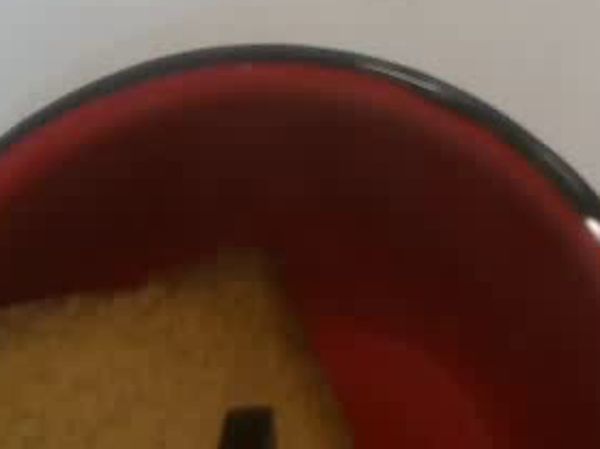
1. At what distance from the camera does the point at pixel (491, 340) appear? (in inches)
~10.0 in
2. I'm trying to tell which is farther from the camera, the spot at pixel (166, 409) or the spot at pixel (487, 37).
the spot at pixel (487, 37)
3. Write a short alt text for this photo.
A blurry close-up of a yellowish-brown, sponge-like piece inside a round red container with a black rim.
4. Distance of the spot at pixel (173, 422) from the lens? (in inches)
~8.5 in
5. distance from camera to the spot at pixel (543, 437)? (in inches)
~9.8 in
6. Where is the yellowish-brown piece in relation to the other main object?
It is inside the round red container.
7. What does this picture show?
It shows part of a red, bowl-like container with a dark rim on a pale surface, holding a tan piece with a straight-edged corner, and a small dark shape at the bottom edge.
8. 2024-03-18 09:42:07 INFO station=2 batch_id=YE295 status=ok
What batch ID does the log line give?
The batch ID is YE295.
